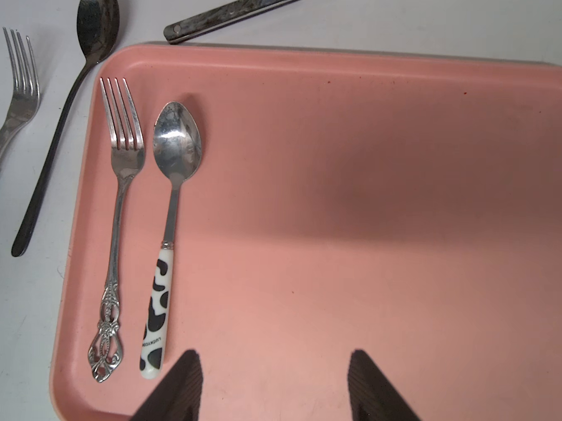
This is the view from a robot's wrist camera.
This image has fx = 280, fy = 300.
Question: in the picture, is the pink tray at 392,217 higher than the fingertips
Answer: yes

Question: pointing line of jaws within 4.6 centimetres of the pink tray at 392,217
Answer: no

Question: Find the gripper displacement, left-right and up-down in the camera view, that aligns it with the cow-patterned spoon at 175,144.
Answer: left 7.3 centimetres / up 3.3 centimetres

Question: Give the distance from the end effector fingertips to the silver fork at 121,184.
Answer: 18.4 centimetres

